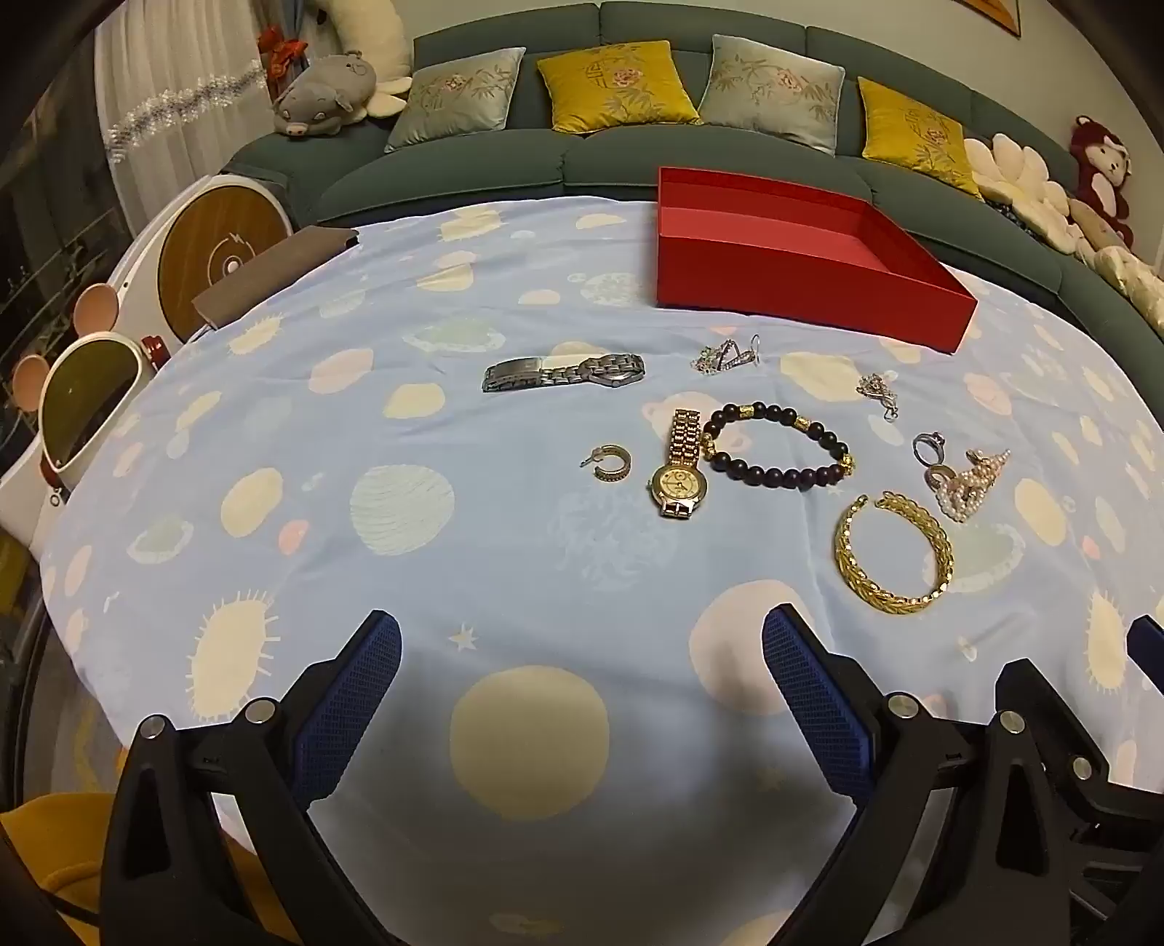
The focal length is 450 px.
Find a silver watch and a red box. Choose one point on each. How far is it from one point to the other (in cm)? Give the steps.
Silver watch: at (612, 369), depth ≈ 23.4 cm
Red box: at (790, 277), depth ≈ 24.7 cm
Offset in the image plane ≈ 13.9 cm
Depth offset = 24.7 − 23.4 = 1.3 cm
Total distance = √(offset in the image plane² + depth offset²) = √(13.9² + 1.3²) = 14.0 cm
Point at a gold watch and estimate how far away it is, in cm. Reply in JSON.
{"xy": [676, 484], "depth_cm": 18.1}
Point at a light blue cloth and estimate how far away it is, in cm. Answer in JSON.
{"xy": [583, 760], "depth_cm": 12.1}
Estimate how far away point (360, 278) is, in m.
0.354
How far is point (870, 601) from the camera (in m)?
0.144
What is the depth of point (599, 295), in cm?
29.2
